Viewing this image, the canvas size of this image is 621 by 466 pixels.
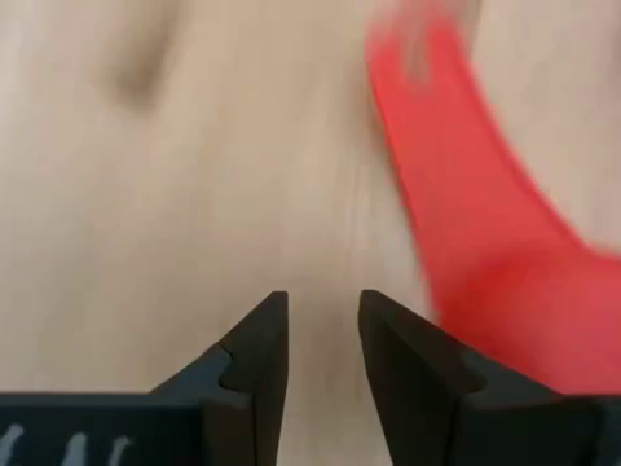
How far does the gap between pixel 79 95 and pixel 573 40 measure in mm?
152

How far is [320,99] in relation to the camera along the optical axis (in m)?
0.13

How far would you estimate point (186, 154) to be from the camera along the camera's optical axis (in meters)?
0.12

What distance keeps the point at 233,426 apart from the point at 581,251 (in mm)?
113

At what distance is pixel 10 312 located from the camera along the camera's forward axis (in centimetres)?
11.6

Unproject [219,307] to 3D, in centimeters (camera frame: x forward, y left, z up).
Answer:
(11.7, 2.6, -2.1)

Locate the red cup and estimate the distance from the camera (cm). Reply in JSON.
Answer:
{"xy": [515, 280], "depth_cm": 11.5}

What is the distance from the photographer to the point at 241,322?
8.3 cm

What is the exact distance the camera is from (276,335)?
0.08 meters

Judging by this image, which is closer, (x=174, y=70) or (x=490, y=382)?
(x=490, y=382)

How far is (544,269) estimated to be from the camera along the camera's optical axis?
116 mm

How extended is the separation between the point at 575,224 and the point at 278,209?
3.30 inches

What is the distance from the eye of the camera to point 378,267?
0.392ft

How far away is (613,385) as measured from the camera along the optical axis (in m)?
0.11

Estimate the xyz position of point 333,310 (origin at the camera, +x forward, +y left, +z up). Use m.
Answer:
(0.118, -0.006, -0.022)

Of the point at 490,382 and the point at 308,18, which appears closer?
the point at 490,382

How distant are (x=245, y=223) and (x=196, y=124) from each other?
3.4 cm
